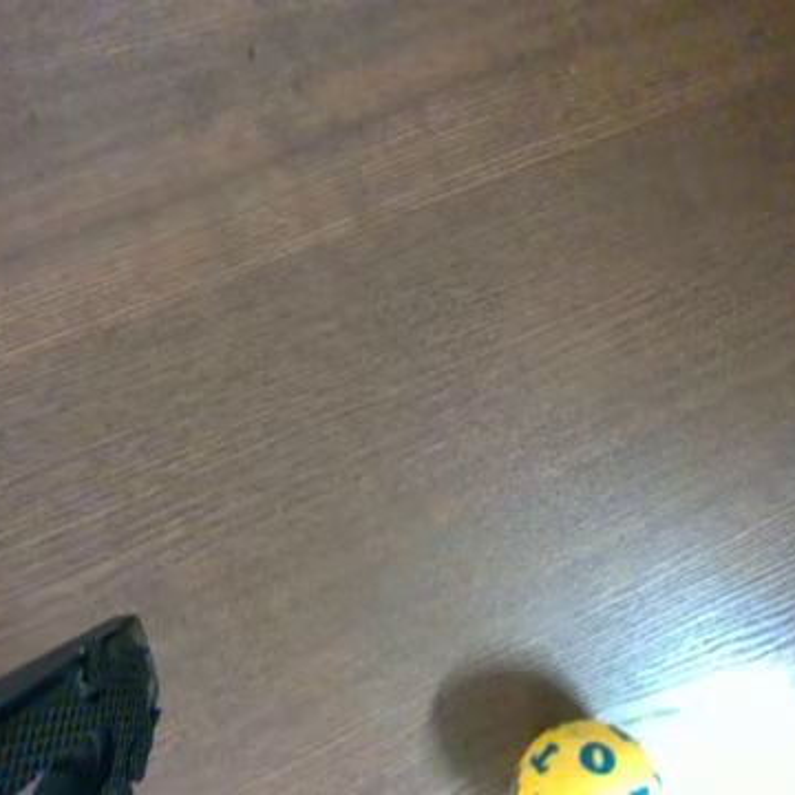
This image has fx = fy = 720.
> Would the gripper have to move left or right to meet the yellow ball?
Right, as far as I can tell.
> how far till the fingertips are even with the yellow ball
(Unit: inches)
Still 5.0 inches.
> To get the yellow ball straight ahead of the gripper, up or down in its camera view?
Shift down.
